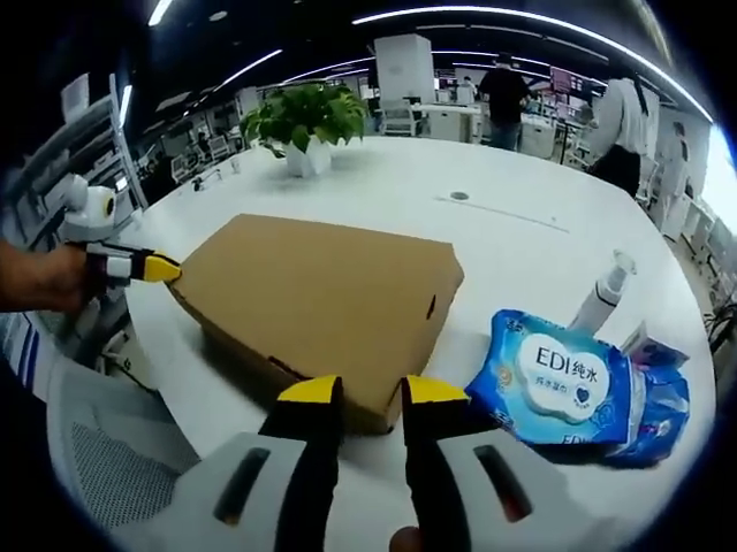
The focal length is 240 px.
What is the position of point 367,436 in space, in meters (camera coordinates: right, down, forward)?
(-0.001, 0.140, 0.172)

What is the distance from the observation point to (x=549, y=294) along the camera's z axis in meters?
0.254

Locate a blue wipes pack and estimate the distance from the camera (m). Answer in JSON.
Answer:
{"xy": [555, 380], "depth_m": 0.142}

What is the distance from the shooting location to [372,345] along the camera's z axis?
0.457 ft

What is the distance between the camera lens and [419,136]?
9.556ft

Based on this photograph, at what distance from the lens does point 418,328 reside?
14.5cm

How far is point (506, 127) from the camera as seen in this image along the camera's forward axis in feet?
6.442

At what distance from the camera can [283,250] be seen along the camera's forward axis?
0.732ft

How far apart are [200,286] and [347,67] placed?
673.2 centimetres

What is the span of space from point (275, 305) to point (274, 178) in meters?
0.712

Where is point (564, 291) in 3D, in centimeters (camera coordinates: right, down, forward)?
(26.8, 2.7, 25.2)

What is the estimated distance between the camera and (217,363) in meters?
0.236

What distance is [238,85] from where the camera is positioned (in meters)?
4.359

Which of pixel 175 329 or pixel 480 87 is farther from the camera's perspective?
pixel 480 87

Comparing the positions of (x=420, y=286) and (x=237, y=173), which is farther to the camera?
(x=237, y=173)

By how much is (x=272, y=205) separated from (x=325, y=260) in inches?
17.27

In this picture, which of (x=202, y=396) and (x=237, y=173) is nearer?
(x=202, y=396)

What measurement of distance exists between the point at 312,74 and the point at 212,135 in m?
3.083
